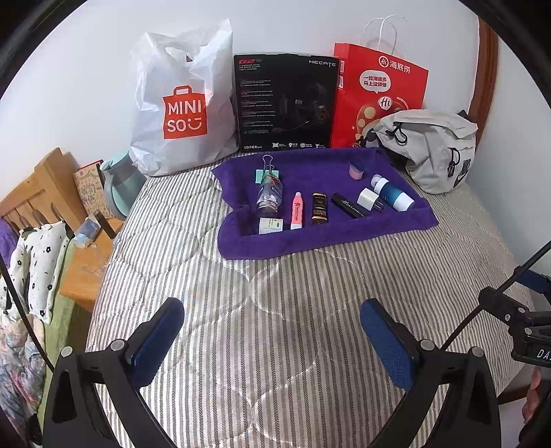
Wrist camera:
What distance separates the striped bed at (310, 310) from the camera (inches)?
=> Roughly 9.3 inches
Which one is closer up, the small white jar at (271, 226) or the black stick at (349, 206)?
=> The small white jar
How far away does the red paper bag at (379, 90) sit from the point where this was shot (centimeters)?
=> Roughly 31.8 centimeters
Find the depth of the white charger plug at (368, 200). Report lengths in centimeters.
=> Roughly 32.0 centimeters
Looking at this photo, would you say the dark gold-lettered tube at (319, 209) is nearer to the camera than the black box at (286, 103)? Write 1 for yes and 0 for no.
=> 1
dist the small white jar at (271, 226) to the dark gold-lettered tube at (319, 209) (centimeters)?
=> Roughly 9.1 centimeters
